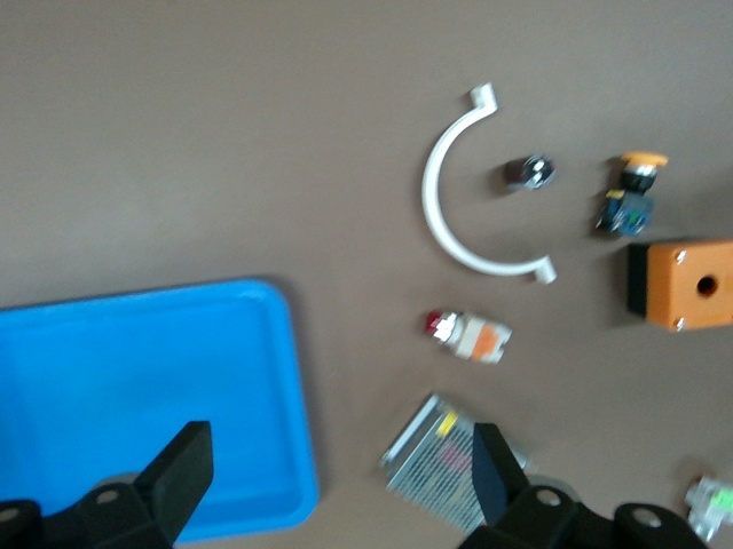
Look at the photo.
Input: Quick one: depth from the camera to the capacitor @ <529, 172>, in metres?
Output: 0.387
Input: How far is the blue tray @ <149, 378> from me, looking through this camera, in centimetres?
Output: 44.5
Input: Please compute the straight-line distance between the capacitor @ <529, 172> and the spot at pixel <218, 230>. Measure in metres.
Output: 0.293
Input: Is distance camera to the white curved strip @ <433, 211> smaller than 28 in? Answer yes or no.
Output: Yes
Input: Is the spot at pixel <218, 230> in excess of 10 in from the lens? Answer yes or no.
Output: Yes
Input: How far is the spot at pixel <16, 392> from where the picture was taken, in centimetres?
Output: 43.8
